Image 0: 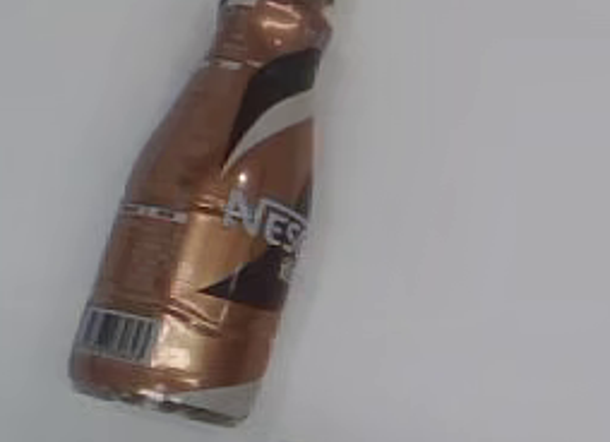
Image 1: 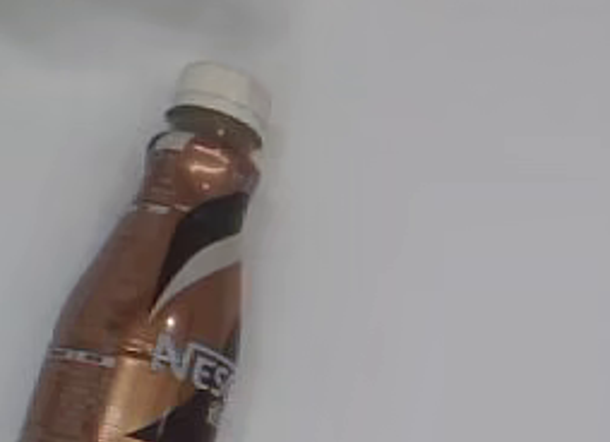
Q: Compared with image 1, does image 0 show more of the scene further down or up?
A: Down
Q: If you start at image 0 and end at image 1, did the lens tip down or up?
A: Up
